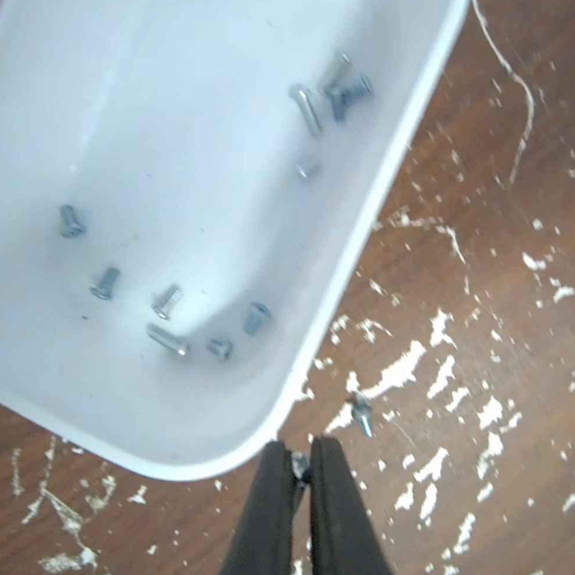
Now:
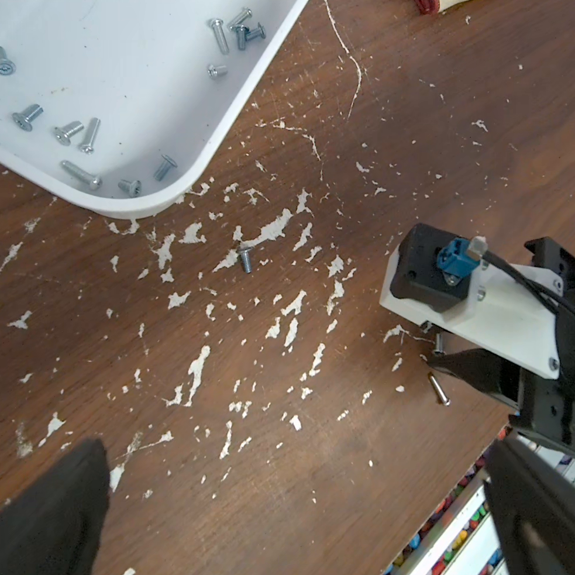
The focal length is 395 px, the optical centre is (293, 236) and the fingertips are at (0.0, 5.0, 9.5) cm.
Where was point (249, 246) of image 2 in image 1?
[368, 398]
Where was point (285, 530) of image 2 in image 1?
out of view
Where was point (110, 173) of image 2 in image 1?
[198, 331]
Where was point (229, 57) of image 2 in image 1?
[322, 141]
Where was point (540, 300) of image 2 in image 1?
out of view
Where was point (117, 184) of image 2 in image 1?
[207, 346]
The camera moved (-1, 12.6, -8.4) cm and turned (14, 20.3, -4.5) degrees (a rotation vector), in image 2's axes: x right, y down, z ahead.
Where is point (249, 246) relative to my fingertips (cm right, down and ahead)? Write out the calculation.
Same point in image 1: (368, 398)
Lens distortion: small
Corrected for the turn = (368, 398) rotated by (-14, -20.3, 4.5) degrees = (207, 528)
Parallax in y = 528 − 246 = 282 px
Pixels from centre = 528 − 236 = 292 px
Depth = (focal length × move down − pixels from centre × move ahead) ÷ parallax = (395 × 12.6 − 292 × (-8.4)) ÷ 282 = (4977 − (-2452.8)) ÷ 282 = 7429.8 ÷ 282 = 26.3 cm
Right of the camera = (x − centre x) × depth ÷ focal length = (249 − 293) × 26.3 ÷ 395 = -2.9 cm
Down from the camera = (y − centre y) × depth ÷ focal length = (246 − 236) × 26.3 ÷ 395 = 0.7 cm
From the fingertips = (right, down, depth) − fingertips = (-2.9, 0.7, 26.3) − (0.0, 5.0, 9.5) = (-2.9, -4.3, 16.8) cm
If I closed now, would that point be between the fingertips? no
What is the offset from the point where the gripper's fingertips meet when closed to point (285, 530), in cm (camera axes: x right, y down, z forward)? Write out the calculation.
Same point in image 1: out of view, so can't triangulate
Estimated depth ≈ 24.4 cm
Right of the camera ≈ -0.5 cm
Down from the camera ≈ 17.1 cm
From the fingertips = (right, down, depth) − fingertips = (-0.5, 17.1, 24.4) − (0.0, 5.0, 9.5) = (-0.5, 12.1, 14.9) cm
If I closed now, would that point be between the fingertips? no
